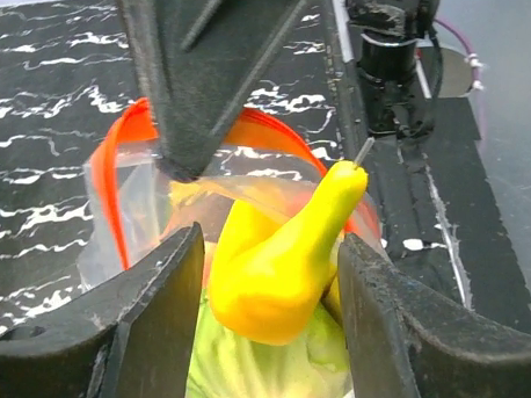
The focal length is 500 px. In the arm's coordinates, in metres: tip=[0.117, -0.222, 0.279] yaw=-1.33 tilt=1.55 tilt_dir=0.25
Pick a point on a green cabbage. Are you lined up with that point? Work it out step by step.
Green cabbage: pixel (264, 389)
Going straight down, the gripper lands at: (269, 253)
Offset right in the image ≈ -0.004 m
Offset up in the image ≈ -0.027 m
Image right, in the arm's axes = (cos(yaw), sin(yaw)) = (cos(-1.33), sin(-1.33)) = (0.238, -0.971)
Image up, in the arm's axes = (-sin(yaw), cos(yaw)) = (0.971, 0.238)
Move = offset right × image right + offset up × image up = -0.004 × (0.238, -0.971) + (-0.027) × (0.971, 0.238) = (-0.027, -0.003) m
New position = tip + move = (0.117, -0.222) + (-0.027, -0.003) = (0.090, -0.225) m
Distance to move = √((-0.027)² + (-0.003)²) = 0.027 m
Lined up (within 0.02 m)? 0.027 ≥ 0.02, so no
